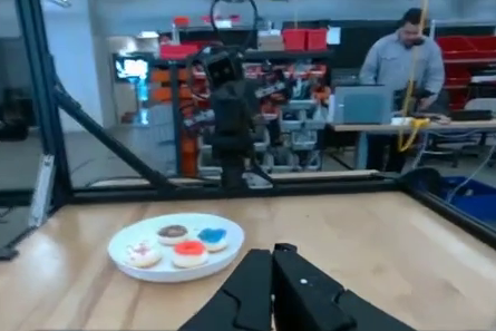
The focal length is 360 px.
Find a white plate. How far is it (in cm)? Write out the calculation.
Pixel: (124, 261)
Edges: (110, 256), (244, 239)
Size in pixels = √((244 − 110)² + (256 − 239)²) = 135 px
Physical size ≈ 17.9 cm
Depth = focal length × physical size ÷ size in pixels = 360 × 17.9 ÷ 135 = 47.7 cm
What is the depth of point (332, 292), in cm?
7.3
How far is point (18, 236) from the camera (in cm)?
54.3
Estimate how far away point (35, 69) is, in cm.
66.1
